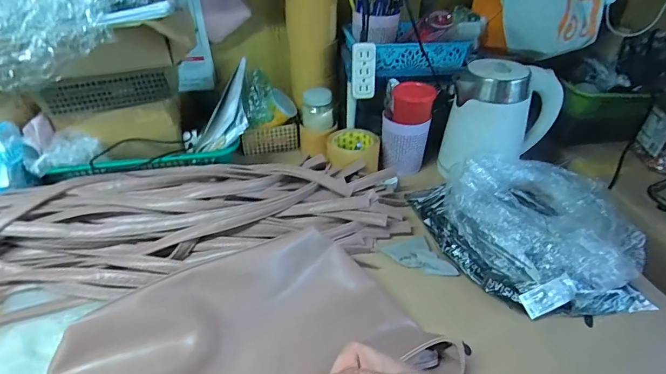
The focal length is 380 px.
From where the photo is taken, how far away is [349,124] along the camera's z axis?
804mm

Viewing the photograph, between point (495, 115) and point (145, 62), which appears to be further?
point (495, 115)

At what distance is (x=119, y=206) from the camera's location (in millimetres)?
567

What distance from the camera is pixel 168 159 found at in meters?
0.683

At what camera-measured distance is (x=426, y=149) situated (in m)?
0.771

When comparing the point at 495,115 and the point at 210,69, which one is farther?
the point at 210,69

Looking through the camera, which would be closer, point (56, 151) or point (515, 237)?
point (515, 237)

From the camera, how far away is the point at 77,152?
656 mm

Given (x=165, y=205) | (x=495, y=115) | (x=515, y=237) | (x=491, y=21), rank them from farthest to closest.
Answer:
1. (x=491, y=21)
2. (x=495, y=115)
3. (x=165, y=205)
4. (x=515, y=237)

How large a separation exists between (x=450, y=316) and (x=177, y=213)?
0.428 m

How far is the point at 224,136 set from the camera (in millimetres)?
692

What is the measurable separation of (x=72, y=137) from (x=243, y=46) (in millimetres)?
372

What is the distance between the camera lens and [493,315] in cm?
52.7

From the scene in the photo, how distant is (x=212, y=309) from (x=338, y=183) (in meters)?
0.305

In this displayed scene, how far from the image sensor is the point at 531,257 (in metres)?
0.492

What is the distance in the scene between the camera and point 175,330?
0.412m

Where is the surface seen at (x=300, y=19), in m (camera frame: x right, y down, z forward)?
(-0.063, -0.327, 0.750)

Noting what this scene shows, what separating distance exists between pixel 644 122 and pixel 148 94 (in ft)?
3.293

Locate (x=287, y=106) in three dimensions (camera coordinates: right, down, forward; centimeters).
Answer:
(-10.0, -17.7, 84.0)

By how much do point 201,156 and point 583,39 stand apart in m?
0.781

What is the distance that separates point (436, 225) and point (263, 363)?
33.2cm

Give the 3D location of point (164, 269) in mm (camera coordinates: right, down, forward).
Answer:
(-233, 114, 530)

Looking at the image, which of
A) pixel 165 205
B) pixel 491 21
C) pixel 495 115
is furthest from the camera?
pixel 491 21
